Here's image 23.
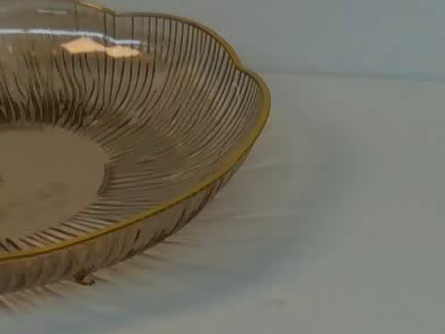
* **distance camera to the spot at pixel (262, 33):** 58 centimetres
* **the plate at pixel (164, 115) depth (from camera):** 51 centimetres
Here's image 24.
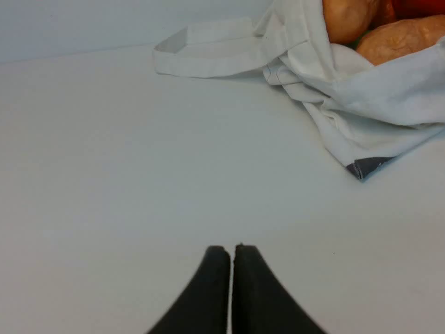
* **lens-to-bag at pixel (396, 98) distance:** 33 centimetres
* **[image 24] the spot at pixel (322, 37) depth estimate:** 35 centimetres
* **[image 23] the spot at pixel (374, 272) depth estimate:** 41 centimetres
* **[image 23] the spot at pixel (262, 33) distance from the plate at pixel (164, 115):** 10 centimetres
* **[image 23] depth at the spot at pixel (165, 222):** 41 centimetres
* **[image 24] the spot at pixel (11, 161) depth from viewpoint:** 39 centimetres
